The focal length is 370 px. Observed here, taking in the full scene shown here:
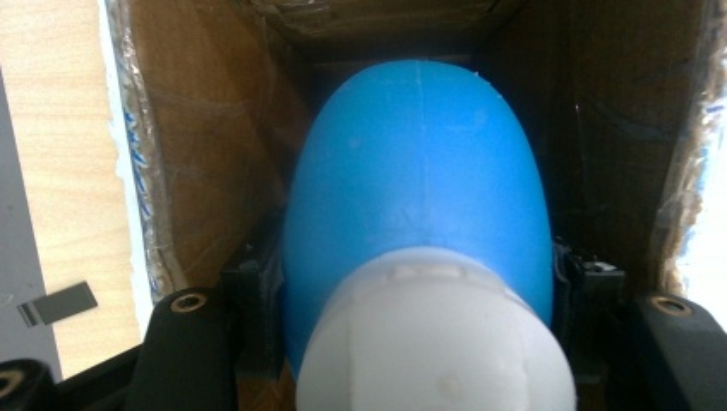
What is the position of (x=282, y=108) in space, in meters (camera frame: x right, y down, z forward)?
(-0.032, -0.038, 0.146)

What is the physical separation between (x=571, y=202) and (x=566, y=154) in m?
0.012

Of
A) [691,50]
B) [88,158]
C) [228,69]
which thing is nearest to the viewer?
[691,50]

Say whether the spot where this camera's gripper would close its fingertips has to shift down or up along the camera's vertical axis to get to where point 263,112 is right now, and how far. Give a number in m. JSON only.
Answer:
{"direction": "up", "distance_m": 0.039}

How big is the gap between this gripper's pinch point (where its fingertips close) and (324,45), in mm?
104

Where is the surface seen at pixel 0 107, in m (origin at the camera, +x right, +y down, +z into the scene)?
(-0.246, -0.067, 0.251)

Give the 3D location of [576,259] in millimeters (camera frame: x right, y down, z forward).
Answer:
(44, 11, 76)

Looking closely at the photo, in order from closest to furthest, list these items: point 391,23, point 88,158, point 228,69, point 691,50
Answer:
1. point 691,50
2. point 228,69
3. point 391,23
4. point 88,158

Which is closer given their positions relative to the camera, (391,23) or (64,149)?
(391,23)

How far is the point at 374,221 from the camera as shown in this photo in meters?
0.072

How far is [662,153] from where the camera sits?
0.069m

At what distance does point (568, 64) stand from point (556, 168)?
0.096 ft

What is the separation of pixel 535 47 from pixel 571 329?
0.305 feet

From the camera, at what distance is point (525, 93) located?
0.133 meters

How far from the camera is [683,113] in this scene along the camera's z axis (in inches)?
2.54

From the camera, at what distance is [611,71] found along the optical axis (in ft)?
0.274

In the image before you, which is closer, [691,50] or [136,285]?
[691,50]

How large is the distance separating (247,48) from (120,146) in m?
0.184

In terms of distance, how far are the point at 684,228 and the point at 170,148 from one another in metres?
0.099

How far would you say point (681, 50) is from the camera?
65 mm

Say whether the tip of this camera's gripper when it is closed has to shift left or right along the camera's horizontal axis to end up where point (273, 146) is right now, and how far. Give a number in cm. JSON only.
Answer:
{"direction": "left", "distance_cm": 4.2}

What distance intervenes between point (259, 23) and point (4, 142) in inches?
9.94

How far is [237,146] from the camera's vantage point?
105 millimetres

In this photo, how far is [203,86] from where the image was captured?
0.088 metres

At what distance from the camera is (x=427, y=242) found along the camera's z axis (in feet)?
0.228

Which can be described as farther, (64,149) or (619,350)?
(64,149)

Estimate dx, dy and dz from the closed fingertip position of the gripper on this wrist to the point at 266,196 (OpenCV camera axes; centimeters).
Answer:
(-4.1, -1.1, 0.6)
